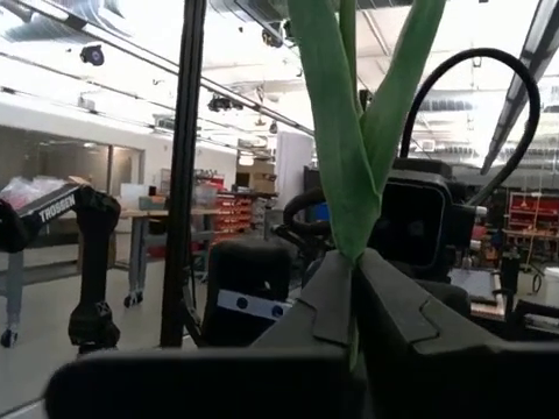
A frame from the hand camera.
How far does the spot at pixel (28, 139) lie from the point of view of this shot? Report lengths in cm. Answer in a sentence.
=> The spot at pixel (28, 139) is at a depth of 456.9 cm.
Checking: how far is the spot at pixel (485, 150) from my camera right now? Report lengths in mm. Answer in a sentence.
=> From the lens, the spot at pixel (485, 150) is about 4523 mm away.
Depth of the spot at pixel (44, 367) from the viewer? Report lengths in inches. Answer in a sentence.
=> The depth of the spot at pixel (44, 367) is 104.8 in.
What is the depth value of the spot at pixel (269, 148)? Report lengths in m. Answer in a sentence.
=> The spot at pixel (269, 148) sits 5.268 m from the camera.
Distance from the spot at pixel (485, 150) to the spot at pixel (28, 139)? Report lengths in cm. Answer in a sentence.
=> Measured point to point, the spot at pixel (28, 139) and the spot at pixel (485, 150) are 550.7 cm apart.
